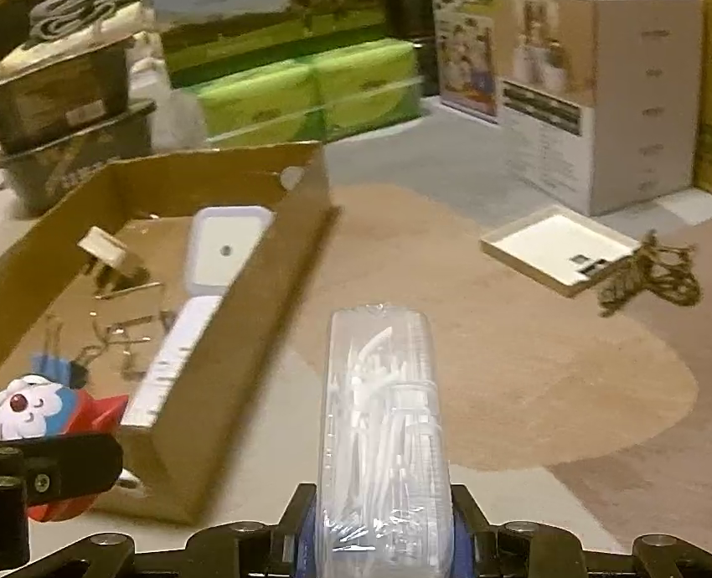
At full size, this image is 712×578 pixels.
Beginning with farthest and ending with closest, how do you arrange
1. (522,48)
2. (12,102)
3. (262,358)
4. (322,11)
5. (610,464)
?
(322,11) → (12,102) → (522,48) → (262,358) → (610,464)

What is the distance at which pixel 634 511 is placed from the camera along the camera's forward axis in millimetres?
249

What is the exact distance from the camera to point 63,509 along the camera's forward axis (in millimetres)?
155

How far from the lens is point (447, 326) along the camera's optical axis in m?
0.382

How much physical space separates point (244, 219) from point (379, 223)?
0.430 feet

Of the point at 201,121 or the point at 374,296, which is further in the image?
the point at 201,121

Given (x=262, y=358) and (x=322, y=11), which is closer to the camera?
(x=262, y=358)

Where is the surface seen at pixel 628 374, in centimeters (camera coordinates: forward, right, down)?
(32.4, 15.2, 4.5)

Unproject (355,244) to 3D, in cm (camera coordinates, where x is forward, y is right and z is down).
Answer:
(48.5, 0.0, -3.5)

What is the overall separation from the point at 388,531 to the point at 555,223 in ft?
1.328

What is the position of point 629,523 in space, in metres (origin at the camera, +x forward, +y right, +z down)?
(0.244, 0.121, 0.102)

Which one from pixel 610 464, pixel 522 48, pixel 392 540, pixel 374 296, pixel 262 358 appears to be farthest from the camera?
pixel 522 48

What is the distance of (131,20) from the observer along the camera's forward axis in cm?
117.8

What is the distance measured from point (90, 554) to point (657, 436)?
280mm

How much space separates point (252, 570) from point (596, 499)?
0.707 feet

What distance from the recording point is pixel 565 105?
46.0 cm

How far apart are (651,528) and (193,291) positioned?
1.039ft

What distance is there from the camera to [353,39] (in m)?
0.713

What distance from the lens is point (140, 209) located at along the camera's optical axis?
22.51 inches

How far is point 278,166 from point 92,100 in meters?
0.274

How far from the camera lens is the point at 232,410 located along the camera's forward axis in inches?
12.94

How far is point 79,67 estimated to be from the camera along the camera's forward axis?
0.607 metres

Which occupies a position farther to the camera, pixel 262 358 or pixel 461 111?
pixel 461 111
